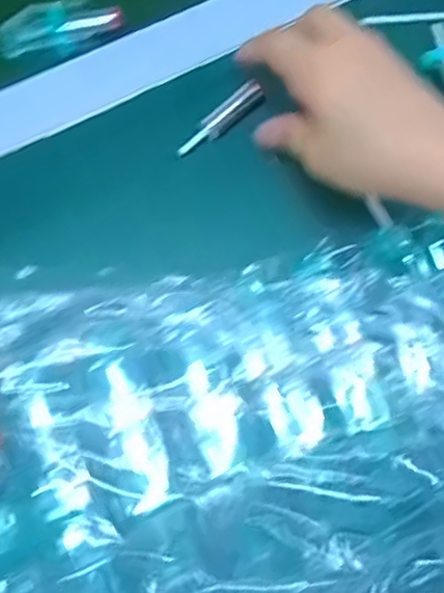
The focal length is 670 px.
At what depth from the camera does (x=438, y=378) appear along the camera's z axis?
35.4 centimetres

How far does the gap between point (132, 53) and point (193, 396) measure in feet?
1.600

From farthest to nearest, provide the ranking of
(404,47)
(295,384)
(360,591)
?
(404,47) > (295,384) > (360,591)

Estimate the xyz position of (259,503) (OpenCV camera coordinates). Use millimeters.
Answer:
(20, 105, 352)

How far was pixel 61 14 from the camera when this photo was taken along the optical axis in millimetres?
434

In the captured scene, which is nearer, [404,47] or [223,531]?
[223,531]

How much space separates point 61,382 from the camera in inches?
14.76

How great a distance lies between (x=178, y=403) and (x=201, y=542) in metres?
0.070

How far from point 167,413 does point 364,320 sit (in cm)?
11.8

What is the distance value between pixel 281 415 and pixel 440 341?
0.095 m

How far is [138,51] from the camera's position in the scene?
0.727 meters

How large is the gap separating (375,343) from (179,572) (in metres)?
0.152

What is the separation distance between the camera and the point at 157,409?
0.365 m

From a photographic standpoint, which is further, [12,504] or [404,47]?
[404,47]

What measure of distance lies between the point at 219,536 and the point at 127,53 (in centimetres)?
55.1

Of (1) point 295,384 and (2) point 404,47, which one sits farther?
(2) point 404,47

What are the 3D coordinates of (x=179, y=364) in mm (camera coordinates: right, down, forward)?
(-23, 36, 373)

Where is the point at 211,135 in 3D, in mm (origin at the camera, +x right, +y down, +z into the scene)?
(-7, -100, 411)

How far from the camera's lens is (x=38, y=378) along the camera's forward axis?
0.373m

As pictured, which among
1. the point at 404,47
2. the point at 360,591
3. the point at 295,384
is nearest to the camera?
the point at 360,591

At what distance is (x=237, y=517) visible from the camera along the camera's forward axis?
350 mm

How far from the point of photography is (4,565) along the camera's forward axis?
348 mm

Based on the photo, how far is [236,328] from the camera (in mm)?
376
